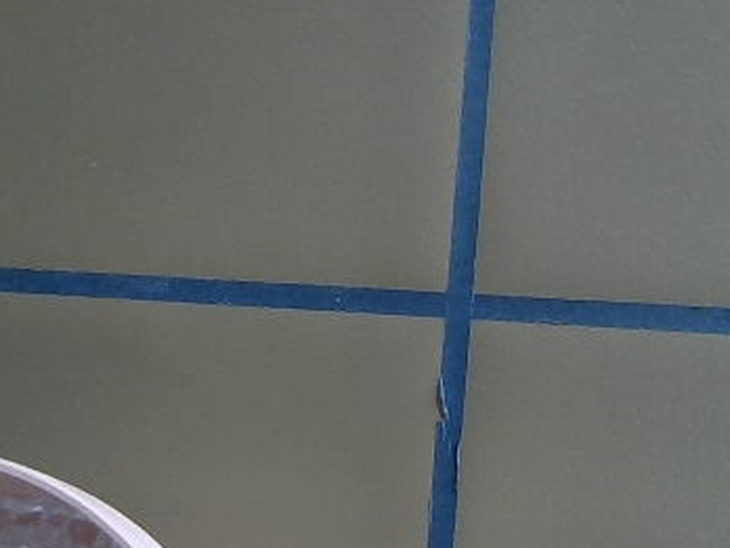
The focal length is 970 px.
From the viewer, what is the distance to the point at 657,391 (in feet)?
1.166

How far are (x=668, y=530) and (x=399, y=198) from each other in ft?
0.534

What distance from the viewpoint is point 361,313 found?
380mm

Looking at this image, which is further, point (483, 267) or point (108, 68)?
point (108, 68)

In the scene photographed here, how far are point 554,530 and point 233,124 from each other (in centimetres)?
20.4

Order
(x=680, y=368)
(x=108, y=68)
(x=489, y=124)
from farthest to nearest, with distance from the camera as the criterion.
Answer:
1. (x=108, y=68)
2. (x=489, y=124)
3. (x=680, y=368)

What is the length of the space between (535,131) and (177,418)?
0.591 ft

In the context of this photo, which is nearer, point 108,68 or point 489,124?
point 489,124

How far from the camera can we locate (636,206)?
0.368 m

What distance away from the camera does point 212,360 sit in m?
0.387

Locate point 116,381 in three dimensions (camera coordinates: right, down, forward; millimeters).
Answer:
(-99, 43, 392)

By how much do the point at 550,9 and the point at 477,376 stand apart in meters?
0.147

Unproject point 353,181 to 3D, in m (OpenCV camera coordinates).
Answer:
(-0.004, -0.036, 0.389)

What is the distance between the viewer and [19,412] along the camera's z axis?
39.7 cm

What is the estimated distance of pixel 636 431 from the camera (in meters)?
0.354

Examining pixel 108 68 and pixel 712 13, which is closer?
pixel 712 13

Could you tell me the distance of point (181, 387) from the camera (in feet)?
1.271

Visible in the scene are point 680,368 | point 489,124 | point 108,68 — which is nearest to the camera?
point 680,368

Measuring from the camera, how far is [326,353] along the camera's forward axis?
37.9cm

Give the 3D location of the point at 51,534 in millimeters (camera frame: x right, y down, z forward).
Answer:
(-108, 90, 337)

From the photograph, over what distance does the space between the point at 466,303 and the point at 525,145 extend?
6.6 cm

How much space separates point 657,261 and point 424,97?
112 millimetres

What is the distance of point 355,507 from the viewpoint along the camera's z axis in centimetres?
36.7
